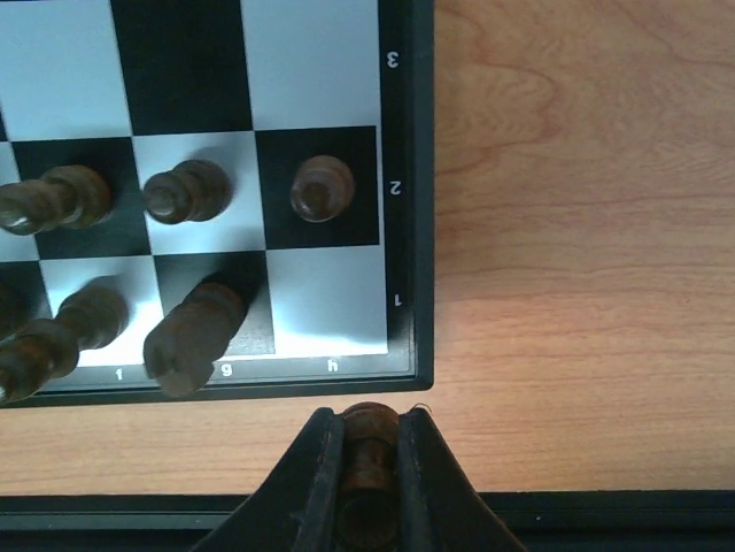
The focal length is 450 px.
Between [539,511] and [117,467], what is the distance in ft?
0.521

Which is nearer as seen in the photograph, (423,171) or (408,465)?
(408,465)

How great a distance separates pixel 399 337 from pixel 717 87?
11.8 centimetres

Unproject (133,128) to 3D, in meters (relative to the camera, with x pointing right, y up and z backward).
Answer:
(-0.060, 0.038, -0.115)

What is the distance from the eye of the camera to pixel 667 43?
126 mm

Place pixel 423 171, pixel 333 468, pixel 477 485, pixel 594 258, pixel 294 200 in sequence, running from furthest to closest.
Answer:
pixel 477 485, pixel 594 258, pixel 423 171, pixel 294 200, pixel 333 468

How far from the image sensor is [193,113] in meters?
0.114

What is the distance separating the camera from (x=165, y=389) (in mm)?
95

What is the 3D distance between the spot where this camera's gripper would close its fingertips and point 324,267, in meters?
0.049

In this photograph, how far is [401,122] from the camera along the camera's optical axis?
0.116 m

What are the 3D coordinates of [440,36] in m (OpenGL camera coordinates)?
(0.020, 0.067, -0.125)

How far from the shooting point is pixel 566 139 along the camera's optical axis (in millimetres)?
133

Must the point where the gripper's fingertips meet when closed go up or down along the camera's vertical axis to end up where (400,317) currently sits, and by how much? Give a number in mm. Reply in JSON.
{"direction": "up", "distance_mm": 21}

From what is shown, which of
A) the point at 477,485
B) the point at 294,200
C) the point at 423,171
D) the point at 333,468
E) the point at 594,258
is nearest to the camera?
the point at 333,468

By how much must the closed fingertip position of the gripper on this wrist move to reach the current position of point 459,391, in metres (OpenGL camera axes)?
(0.031, -0.006, -0.061)

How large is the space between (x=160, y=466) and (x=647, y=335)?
178mm

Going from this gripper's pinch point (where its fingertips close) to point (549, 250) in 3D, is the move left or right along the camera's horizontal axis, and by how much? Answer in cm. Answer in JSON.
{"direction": "right", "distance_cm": 5.7}

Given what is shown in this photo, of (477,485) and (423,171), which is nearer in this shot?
(423,171)

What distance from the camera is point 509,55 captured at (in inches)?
4.99

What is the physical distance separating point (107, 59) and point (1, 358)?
74mm

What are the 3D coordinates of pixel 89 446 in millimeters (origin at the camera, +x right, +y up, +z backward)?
(-100, -61, -160)

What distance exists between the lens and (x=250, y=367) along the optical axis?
0.441 feet

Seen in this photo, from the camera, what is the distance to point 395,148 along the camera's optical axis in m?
0.118

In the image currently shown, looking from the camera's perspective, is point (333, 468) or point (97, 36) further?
point (97, 36)

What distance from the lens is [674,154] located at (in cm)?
13.5

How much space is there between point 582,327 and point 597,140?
6.0 cm

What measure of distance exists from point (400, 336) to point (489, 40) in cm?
8.8
